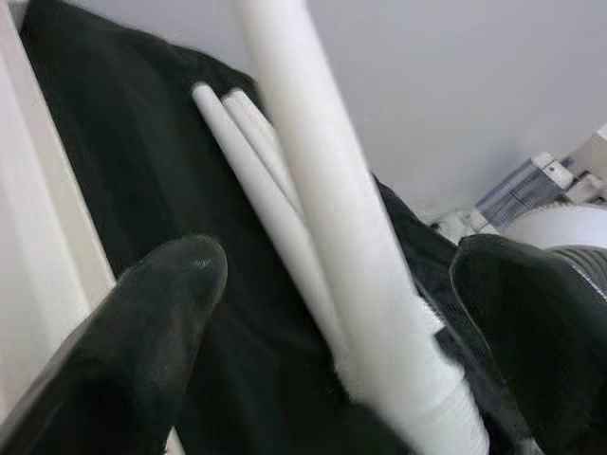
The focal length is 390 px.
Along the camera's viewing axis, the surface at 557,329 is 2.5 in out.
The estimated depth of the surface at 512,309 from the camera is 3.0 in.
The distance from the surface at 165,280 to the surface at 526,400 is 2.9 in.
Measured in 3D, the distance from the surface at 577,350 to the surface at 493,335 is 0.9 in.
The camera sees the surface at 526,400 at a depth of 2.9 in.
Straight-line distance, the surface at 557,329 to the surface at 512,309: 0.5 in.
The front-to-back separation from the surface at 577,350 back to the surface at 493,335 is 0.9 in.
